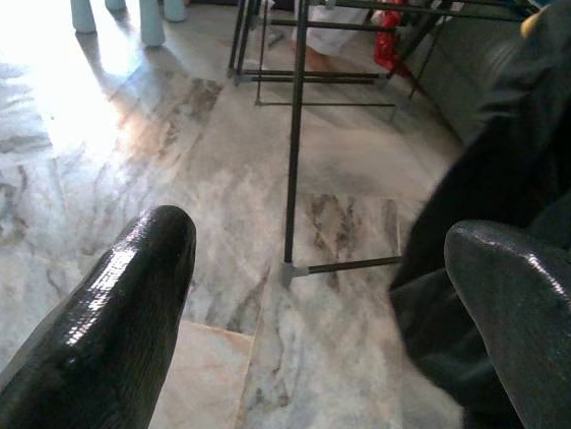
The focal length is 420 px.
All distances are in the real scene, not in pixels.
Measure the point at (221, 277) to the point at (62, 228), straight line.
Estimated: 36.8 centimetres.
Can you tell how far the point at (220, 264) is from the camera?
The depth is 92.0 centimetres.
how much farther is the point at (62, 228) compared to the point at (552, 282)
I'd say 85.8 centimetres.
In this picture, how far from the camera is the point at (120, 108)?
Roughly 121.9 centimetres.
